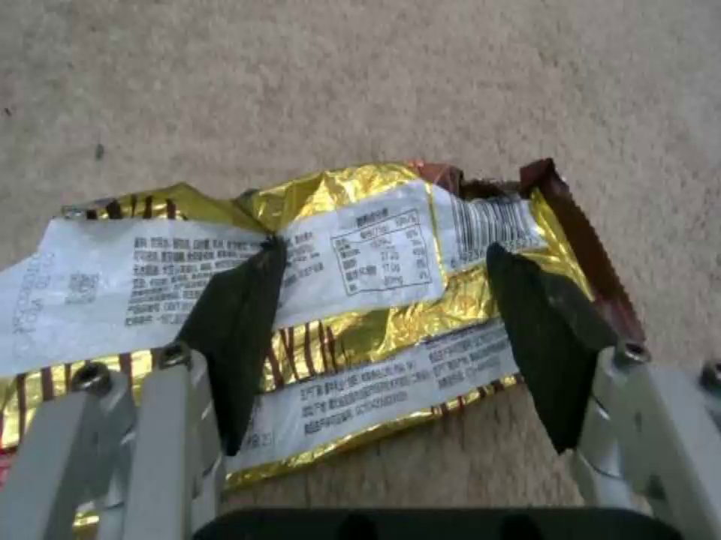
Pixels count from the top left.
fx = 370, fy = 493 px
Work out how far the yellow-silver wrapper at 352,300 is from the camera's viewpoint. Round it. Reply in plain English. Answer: Along the camera's viewing axis, the yellow-silver wrapper at 352,300 is 15 centimeters out.
